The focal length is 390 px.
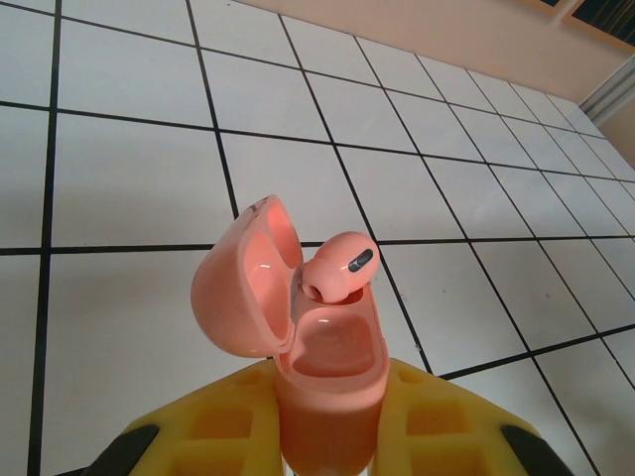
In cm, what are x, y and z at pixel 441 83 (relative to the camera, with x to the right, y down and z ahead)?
(16.2, -20.2, 50.3)

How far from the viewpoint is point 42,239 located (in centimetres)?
19.0

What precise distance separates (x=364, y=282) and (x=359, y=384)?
0.04 meters

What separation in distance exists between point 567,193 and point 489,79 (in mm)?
225

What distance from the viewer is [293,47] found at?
400 millimetres

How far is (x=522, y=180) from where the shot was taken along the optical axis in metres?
0.44

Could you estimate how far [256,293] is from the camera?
73mm

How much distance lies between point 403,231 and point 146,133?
197mm

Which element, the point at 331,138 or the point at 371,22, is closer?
the point at 331,138

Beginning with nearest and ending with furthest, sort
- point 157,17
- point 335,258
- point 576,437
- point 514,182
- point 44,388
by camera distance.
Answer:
point 335,258, point 44,388, point 576,437, point 157,17, point 514,182

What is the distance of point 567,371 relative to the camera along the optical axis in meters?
0.29

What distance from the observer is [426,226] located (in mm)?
322

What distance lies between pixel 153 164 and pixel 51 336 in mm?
117

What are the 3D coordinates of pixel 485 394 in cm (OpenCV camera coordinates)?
(10.9, 9.9, 24.9)

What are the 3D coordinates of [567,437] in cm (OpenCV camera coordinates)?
(16.6, 13.1, 25.7)

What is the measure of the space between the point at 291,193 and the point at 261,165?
0.100 ft

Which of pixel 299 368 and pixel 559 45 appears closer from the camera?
pixel 299 368

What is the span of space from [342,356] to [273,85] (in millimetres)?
314

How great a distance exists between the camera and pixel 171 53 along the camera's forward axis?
31.2 centimetres

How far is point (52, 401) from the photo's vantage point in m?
0.16

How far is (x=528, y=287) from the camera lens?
33.3cm

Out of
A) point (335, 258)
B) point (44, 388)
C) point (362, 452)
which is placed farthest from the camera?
point (44, 388)

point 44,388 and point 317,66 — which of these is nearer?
point 44,388
